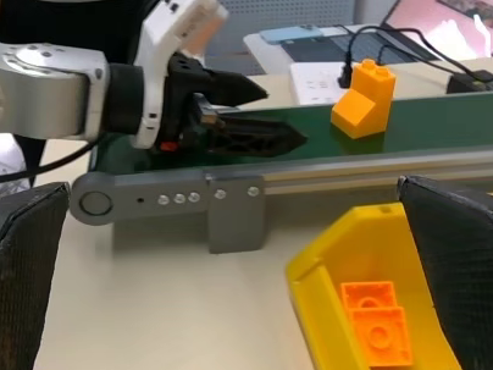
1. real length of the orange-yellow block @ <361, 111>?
2.1 inches
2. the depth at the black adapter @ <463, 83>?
22.2 inches
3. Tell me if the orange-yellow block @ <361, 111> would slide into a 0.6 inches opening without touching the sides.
No
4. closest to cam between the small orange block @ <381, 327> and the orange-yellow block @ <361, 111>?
The small orange block
